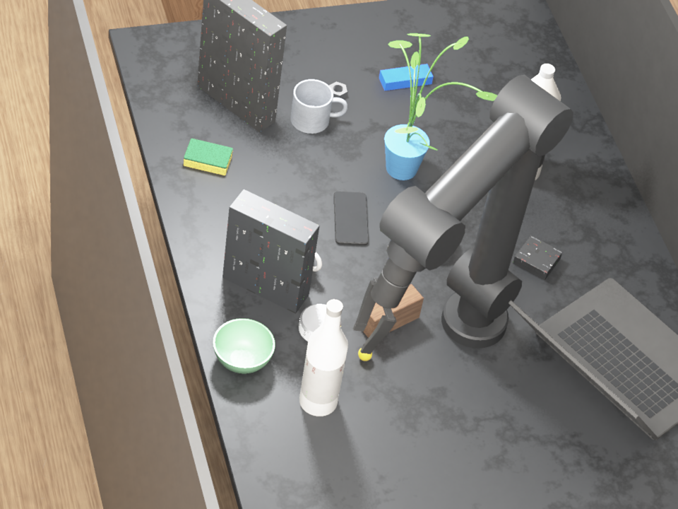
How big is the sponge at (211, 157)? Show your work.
True size ≈ 9.9 cm
Edges: (186, 151), (230, 162)
Size in the image = √((230 - 186)² + (162 - 151)²) = 45 px
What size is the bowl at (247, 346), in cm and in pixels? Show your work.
True size ≈ 12.1 cm
Edges: (213, 346), (274, 346)
Size in the image = 274 - 213 = 61 px
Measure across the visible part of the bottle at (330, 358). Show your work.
True size ≈ 7.4 cm
Edges: (306, 354), (345, 361)
Size in the image = √((345 - 306)² + (361 - 354)²) = 40 px
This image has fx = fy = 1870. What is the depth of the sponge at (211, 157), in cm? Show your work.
Distance = focal length × true size / size in the image = 1870 × 9.9 / 45 = 411.4 cm
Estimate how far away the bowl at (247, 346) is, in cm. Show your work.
Distance = focal length × true size / size in the image = 1870 × 12.1 / 61 = 370.9 cm
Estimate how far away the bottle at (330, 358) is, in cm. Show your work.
Distance = focal length × true size / size in the image = 1870 × 7.4 / 40 = 345.9 cm
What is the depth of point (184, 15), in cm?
535.8
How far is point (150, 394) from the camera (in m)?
3.495
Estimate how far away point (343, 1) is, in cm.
578.2
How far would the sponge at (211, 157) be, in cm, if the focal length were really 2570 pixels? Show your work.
Distance = focal length × true size / size in the image = 2570 × 9.9 / 45 = 565.4 cm
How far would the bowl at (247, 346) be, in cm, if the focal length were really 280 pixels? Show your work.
Distance = focal length × true size / size in the image = 280 × 12.1 / 61 = 55.5 cm
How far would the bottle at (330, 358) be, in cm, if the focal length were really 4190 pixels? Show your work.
Distance = focal length × true size / size in the image = 4190 × 7.4 / 40 = 775.1 cm
